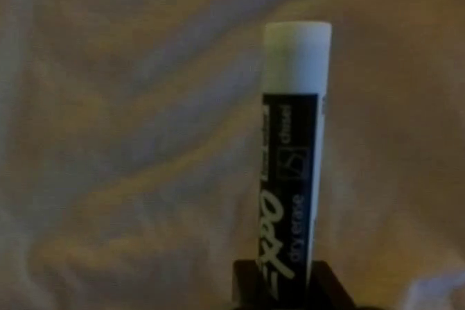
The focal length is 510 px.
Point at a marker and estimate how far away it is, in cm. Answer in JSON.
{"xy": [296, 39], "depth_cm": 12.9}
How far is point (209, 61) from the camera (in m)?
0.22
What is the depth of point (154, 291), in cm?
25.4
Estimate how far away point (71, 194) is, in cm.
24.7
